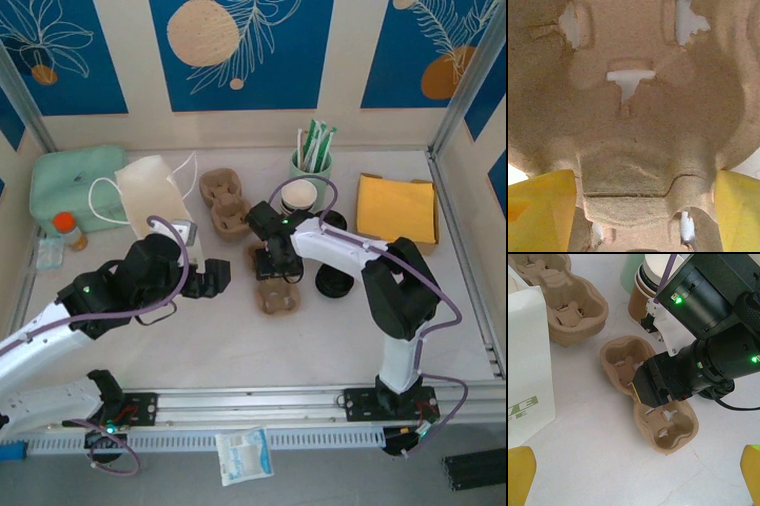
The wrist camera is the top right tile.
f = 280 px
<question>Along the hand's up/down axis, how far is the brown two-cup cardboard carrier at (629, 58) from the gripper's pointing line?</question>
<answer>up: 1.1 inches</answer>
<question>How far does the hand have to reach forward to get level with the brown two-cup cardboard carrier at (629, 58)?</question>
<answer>1.9 inches</answer>
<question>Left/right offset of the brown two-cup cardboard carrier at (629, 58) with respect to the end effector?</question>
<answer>left: 0.3 inches</answer>
